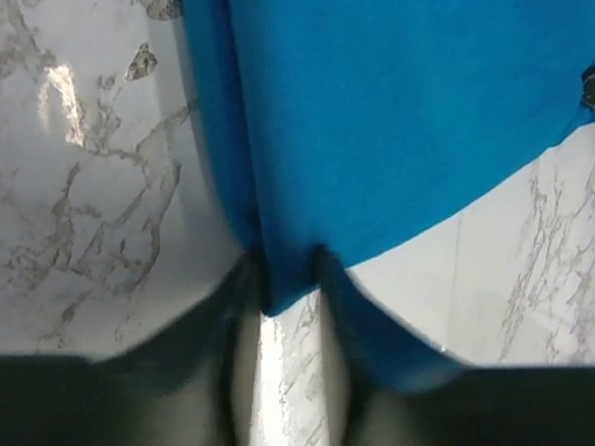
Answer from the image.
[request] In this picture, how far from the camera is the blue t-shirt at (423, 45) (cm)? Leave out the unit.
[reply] 15.8
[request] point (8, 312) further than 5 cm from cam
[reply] Yes
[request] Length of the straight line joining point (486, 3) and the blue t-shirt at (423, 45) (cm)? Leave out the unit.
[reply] 3.5
